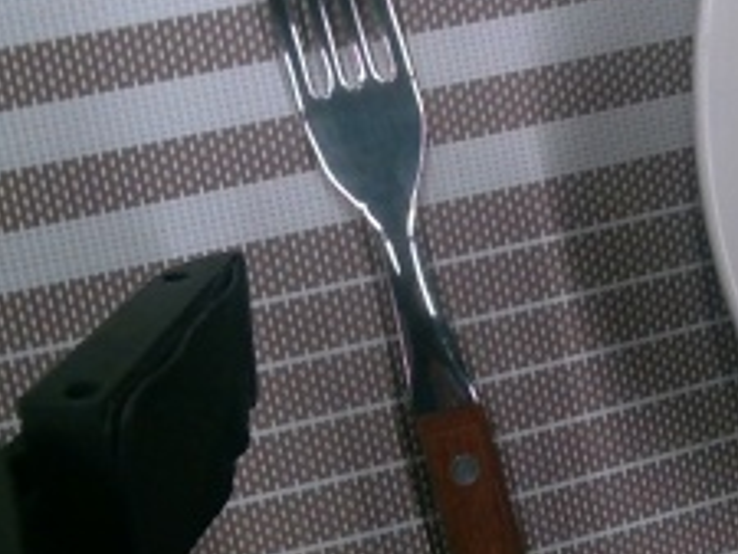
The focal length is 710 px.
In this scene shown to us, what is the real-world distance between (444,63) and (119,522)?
0.343 ft

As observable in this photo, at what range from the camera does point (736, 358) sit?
14.7 centimetres

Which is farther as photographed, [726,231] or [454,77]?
[454,77]

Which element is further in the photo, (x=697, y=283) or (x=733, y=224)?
(x=697, y=283)

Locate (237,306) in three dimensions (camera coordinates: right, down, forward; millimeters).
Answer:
(-16, 4, 94)

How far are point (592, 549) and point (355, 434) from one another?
0.057 m

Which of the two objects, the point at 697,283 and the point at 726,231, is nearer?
the point at 726,231

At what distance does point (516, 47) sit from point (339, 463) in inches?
3.65

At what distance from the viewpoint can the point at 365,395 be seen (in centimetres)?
14.8

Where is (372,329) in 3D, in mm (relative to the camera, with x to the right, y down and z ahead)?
(1, 11, 146)

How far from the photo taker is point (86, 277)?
14.5 cm

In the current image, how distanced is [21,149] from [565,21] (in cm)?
10.9

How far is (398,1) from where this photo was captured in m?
0.140

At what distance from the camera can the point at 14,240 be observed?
144 millimetres

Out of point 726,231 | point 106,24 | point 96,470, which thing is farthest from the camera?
point 106,24

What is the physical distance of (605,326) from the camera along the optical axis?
0.147 metres

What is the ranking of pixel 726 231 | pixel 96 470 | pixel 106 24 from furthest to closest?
1. pixel 106 24
2. pixel 726 231
3. pixel 96 470

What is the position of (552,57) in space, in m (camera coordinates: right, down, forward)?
(0.038, -0.045, 0.141)

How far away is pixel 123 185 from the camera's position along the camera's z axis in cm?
14.3

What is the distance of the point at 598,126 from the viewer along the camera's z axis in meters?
0.143

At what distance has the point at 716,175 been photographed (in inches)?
4.30

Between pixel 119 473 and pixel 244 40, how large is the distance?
0.097 meters

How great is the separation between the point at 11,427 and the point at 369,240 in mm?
78
